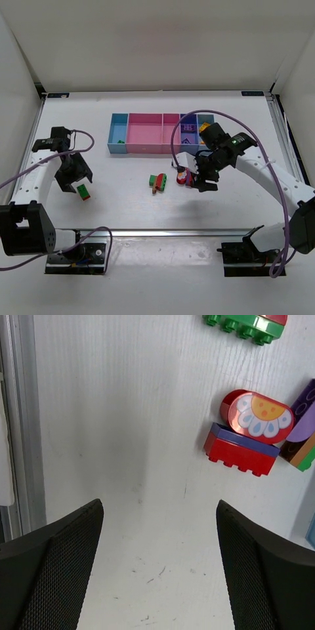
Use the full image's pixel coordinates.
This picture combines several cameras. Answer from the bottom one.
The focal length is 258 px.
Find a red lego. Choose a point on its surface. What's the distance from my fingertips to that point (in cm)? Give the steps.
Where the fingertips would meet: at (158, 505), depth ~ 14.9 cm
Red lego: at (241, 452), depth ~ 24.4 cm
Forward = object depth - fingertip depth = 24.4 - 14.9 = 9.5 cm
Right of the fingertips ~ 7.4 cm
Down from the fingertips ~ -3.9 cm
Straight-line distance = sqrt(forward**2 + right**2 + down**2) = sqrt(9.5**2 + 7.4**2 + (-3.9)**2) = 12.7 cm
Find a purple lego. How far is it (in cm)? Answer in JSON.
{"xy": [313, 402], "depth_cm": 22.9}
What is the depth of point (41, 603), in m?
0.08
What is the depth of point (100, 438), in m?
0.27
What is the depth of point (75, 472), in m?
0.28
